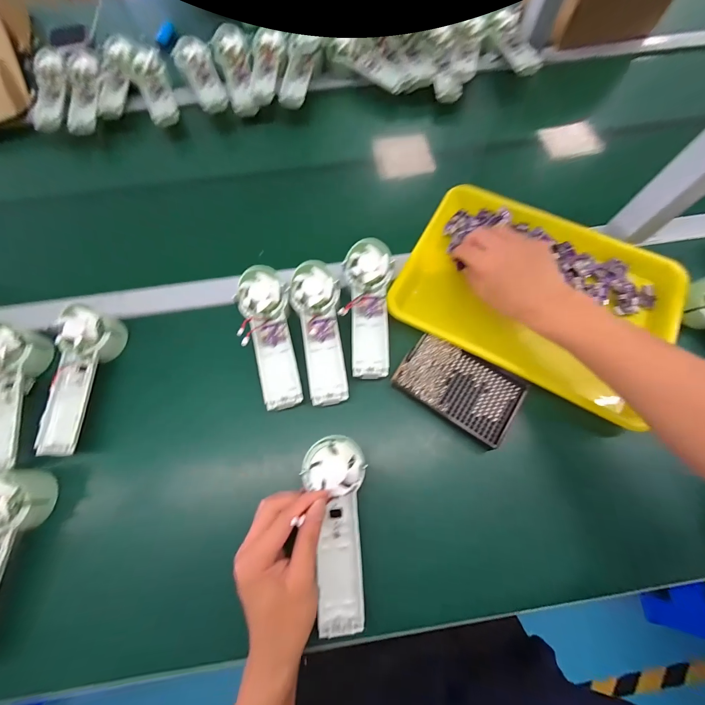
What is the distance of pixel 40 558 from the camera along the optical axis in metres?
0.341

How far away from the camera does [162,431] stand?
0.468 m

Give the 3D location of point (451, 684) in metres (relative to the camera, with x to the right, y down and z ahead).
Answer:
(0.105, 0.349, 0.326)

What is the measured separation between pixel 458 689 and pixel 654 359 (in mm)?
378

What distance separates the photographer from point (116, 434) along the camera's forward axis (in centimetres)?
40.8

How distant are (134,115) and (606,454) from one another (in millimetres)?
882

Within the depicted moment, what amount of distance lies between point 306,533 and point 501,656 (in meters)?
0.275

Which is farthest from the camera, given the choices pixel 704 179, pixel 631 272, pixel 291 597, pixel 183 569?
pixel 183 569

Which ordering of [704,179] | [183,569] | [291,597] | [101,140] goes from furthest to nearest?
1. [101,140]
2. [183,569]
3. [704,179]
4. [291,597]

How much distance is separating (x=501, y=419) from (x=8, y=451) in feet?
1.823

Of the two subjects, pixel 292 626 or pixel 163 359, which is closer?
pixel 292 626

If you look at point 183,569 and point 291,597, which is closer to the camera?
point 291,597

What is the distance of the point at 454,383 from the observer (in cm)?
37.5

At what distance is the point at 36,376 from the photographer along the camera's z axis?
0.387m

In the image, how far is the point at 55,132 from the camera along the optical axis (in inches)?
19.79

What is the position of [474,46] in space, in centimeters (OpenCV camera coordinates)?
(22.2, -55.5, 56.1)

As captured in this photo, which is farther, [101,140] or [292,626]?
[101,140]

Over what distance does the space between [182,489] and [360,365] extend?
14.34 inches

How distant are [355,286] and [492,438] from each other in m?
0.244

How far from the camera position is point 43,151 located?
0.521m

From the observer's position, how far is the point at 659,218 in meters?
0.396

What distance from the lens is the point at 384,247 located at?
40.1 cm

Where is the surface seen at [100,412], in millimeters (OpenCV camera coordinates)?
(-315, 75, 387)
